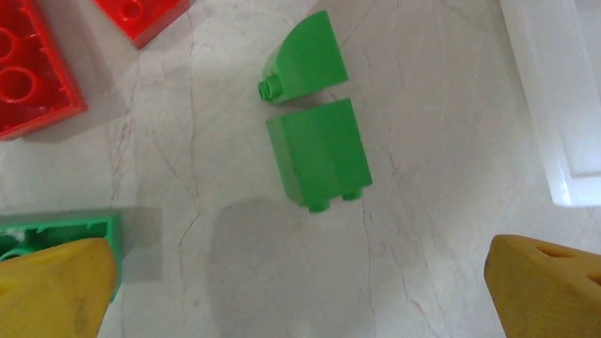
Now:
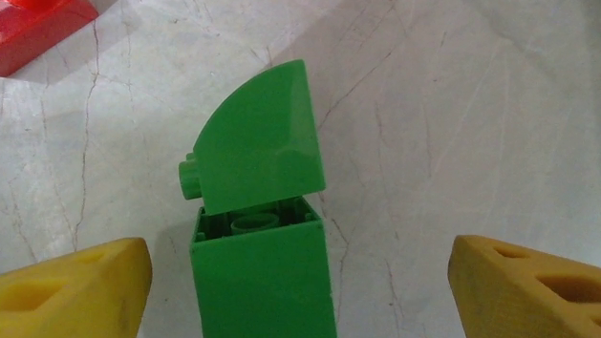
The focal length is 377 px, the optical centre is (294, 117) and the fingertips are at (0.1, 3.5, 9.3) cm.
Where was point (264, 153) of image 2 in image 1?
[314, 60]
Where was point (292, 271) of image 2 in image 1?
[339, 128]
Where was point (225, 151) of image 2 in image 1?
[293, 61]
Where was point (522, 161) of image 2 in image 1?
[459, 74]
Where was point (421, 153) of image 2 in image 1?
[396, 73]
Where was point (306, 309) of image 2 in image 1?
[350, 150]
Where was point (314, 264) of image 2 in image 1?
[350, 123]
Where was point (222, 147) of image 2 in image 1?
[291, 60]
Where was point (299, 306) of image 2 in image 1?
[346, 149]
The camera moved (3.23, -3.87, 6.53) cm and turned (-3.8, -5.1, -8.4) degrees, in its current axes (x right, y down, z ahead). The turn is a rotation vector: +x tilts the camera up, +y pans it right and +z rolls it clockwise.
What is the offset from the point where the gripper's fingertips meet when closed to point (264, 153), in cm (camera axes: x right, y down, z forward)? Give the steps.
Same point in image 1: (314, 60)
Lens distortion: small
Without the rotation = (314, 60) rotated by (3.8, 5.1, 8.4) degrees = (358, 40)
Shift in y = 40 - 153 = -113 px
Pixels from centre = 40 - 117 = -77 px
Depth = (focal length × move down - pixels from centre × move ahead) / shift = (377 × (-3.87) - (-77) × 6.53) / (-113) = (-1458.99 - (-502.81)) / (-113) = -956.18 / (-113) = 8.5 cm
Right of the camera = (x - centre x) × depth / focal length = (264 - 294) × 8.5 / 377 = -0.7 cm
Down from the camera = (y - centre y) × depth / focal length = (153 - 117) × 8.5 / 377 = 0.8 cm
From the fingertips = (right, down, depth) - fingertips = (-0.7, 0.8, 8.5) - (0.1, 3.5, 9.3) = (-0.8, -2.7, -0.8) cm
Between the fingers? no
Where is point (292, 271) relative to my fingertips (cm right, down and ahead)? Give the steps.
Same point in image 1: (339, 128)
Lens distortion: small
Without the rotation = (339, 128) rotated by (3.8, 5.1, 8.4) degrees = (373, 112)
Shift in y = 112 - 271 = -159 px
Pixels from centre = 112 - 117 = -5 px
Depth = (focal length × move down - pixels from centre × move ahead) / shift = (377 × (-3.87) - (-5) × 6.53) / (-159) = (-1458.99 - (-32.65)) / (-159) = -1426.34 / (-159) = 9.0 cm
Right of the camera = (x - centre x) × depth / focal length = (292 - 294) × 9.0 / 377 = 0.0 cm
Down from the camera = (y - centre y) × depth / focal length = (271 - 117) × 9.0 / 377 = 3.7 cm
From the fingertips = (right, down, depth) - fingertips = (0.0, 3.7, 9.0) - (0.1, 3.5, 9.3) = (-0.1, 0.2, -0.3) cm
Between the fingers? yes
